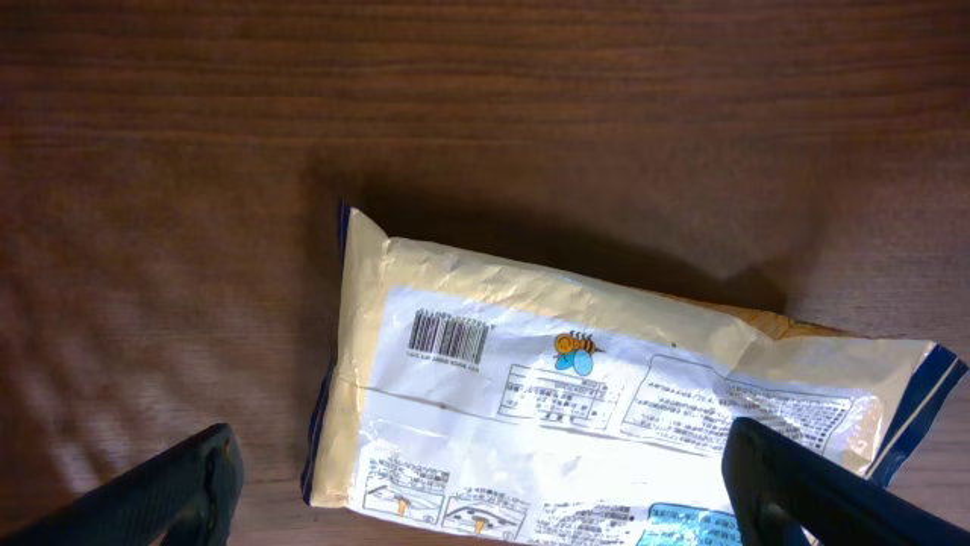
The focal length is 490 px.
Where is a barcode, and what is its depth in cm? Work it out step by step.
Location: (446, 334)
Opposite edges: (413, 327), (484, 344)
Size in pixels = √((484 − 413)² + (344 − 327)²) = 73 px
Real size ≈ 2.4 cm
Distance from the camera = focal length × real size ÷ size in pixels = 490 × 2.4 ÷ 73 = 16.1 cm
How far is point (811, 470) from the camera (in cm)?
7.2
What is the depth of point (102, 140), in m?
0.174
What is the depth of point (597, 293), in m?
0.166
